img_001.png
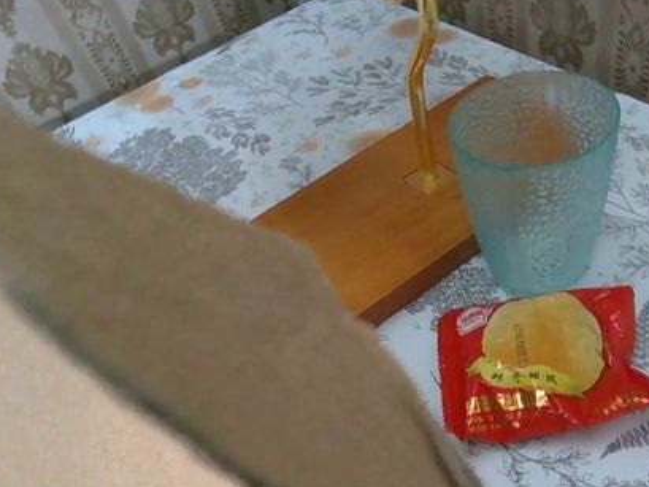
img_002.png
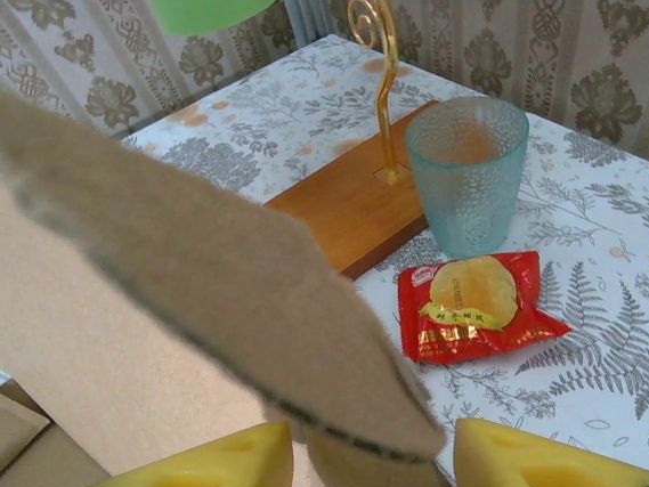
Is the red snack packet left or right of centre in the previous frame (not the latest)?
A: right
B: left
A
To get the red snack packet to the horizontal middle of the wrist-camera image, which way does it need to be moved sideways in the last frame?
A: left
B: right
A
